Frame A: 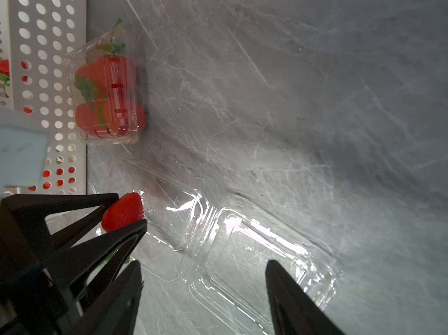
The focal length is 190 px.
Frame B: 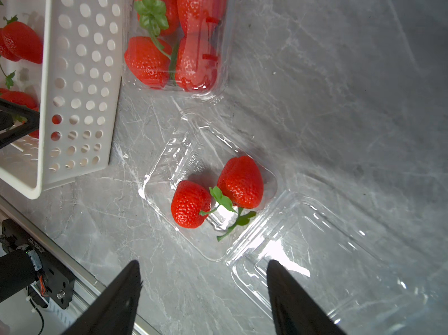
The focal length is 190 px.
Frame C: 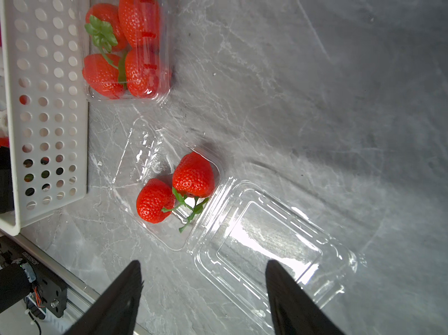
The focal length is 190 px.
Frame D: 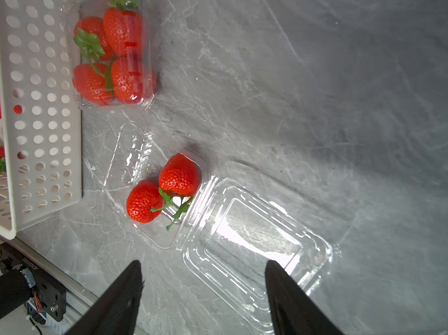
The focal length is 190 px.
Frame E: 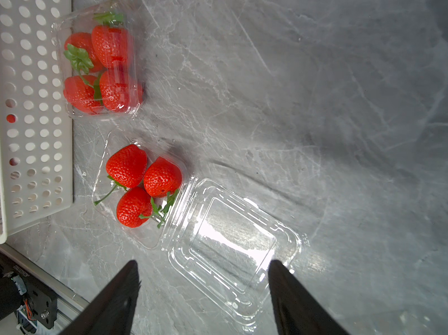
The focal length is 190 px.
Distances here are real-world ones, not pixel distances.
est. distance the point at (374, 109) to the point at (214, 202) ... 15.1 centimetres
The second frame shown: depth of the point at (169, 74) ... 14.8 centimetres
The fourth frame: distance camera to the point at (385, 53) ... 14.1 centimetres
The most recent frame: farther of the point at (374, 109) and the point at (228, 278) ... The point at (228, 278)
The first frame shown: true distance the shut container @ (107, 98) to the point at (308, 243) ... 22.1 centimetres
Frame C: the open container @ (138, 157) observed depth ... 21.3 centimetres
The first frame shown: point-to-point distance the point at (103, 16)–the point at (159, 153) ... 18.1 centimetres
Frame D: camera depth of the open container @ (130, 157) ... 22.0 centimetres
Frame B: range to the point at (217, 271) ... 20.8 centimetres
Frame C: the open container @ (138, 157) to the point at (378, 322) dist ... 26.5 centimetres
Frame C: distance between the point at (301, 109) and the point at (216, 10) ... 11.0 centimetres
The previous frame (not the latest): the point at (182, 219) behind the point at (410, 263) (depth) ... 5.3 centimetres
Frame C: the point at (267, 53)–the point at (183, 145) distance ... 10.9 centimetres
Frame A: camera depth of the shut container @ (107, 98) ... 17.6 centimetres
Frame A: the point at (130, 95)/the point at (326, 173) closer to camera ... The point at (326, 173)
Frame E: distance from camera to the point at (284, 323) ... 8.5 centimetres
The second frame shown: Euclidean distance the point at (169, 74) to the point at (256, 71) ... 7.4 centimetres
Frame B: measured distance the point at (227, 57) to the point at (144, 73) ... 7.4 centimetres
